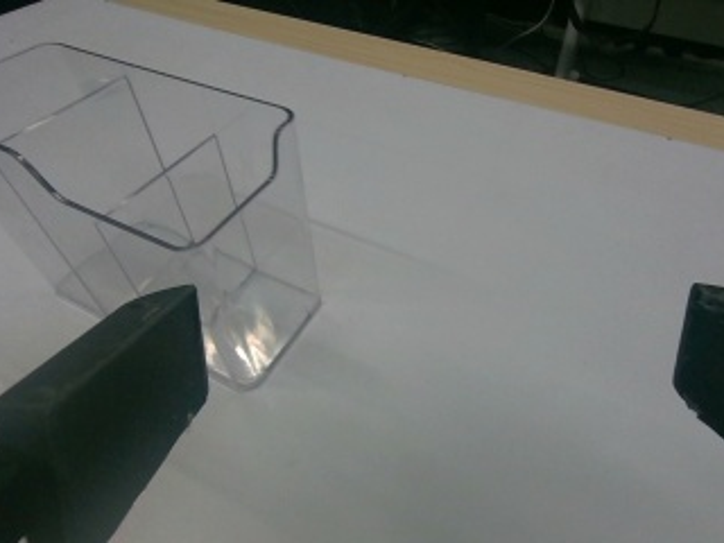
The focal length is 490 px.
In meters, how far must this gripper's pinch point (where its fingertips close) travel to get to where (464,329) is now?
0.125

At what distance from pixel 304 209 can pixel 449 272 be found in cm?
9.2

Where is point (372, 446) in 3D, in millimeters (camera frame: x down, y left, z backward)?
(69, -4, -195)

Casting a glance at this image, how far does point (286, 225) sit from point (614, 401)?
0.154 metres

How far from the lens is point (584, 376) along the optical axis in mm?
210

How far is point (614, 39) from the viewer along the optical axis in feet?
5.282

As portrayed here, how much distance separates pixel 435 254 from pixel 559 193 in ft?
0.309

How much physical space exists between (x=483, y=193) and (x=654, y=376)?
140mm

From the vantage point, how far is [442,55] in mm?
446

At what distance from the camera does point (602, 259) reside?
25.5cm

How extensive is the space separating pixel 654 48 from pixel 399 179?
1.766 metres

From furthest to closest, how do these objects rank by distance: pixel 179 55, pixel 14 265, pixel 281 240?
pixel 179 55 > pixel 14 265 > pixel 281 240

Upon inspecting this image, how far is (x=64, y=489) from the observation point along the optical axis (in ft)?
0.194

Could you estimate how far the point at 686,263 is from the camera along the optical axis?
0.822 feet

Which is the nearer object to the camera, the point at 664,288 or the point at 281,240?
the point at 281,240

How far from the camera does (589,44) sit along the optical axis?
1650mm

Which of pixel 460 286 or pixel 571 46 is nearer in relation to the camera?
pixel 460 286

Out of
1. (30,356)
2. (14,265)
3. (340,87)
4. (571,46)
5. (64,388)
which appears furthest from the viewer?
(571,46)

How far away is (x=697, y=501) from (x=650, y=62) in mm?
1836

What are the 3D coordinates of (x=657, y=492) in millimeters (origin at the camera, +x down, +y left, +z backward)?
(83, -110, -176)

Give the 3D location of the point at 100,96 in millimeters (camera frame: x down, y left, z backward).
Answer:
(-69, 103, -200)

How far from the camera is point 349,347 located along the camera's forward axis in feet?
0.744

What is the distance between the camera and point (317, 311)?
242 mm

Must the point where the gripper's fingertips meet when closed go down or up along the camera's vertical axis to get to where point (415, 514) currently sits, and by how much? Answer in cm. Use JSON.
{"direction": "down", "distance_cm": 8.2}

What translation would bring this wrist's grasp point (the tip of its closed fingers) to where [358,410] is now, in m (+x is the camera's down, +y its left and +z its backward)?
(0.052, 0.017, -0.094)

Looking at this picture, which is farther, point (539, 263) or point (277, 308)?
point (539, 263)

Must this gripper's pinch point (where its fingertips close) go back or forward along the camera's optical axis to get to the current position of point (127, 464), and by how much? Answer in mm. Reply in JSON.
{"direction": "back", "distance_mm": 42}
